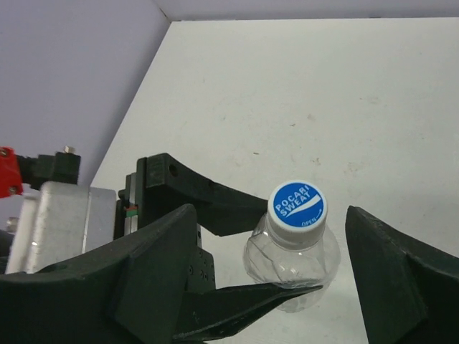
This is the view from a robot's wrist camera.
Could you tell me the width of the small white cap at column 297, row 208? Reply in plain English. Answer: 0.027 m
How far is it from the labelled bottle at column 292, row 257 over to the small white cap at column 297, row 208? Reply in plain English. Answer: That's roughly 0.037 m.
